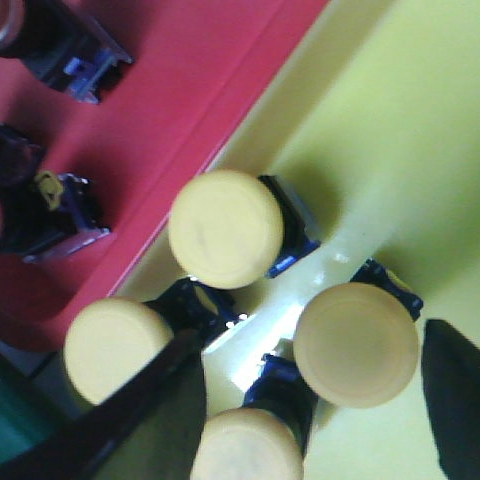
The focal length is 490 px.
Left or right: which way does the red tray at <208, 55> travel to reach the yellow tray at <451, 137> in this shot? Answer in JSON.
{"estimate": "right"}
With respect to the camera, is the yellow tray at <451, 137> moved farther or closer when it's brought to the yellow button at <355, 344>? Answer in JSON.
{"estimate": "closer"}
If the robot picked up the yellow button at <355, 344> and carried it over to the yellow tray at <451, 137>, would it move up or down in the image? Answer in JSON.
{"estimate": "up"}
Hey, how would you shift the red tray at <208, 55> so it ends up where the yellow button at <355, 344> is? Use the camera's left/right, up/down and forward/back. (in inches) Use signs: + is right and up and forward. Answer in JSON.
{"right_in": 2.4, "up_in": -4.6, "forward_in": -3.4}
